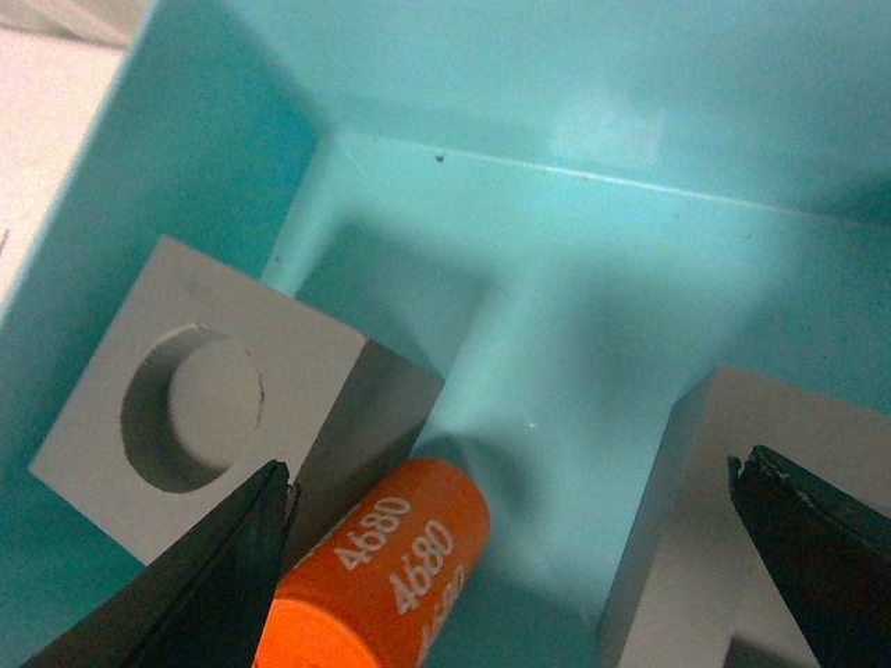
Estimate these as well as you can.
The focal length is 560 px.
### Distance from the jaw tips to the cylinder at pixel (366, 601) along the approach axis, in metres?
0.016m.

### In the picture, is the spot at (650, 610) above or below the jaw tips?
Below.

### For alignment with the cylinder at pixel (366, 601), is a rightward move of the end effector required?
No.

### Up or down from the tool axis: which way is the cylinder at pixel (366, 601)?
Down.

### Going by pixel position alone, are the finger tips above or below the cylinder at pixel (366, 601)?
Above.

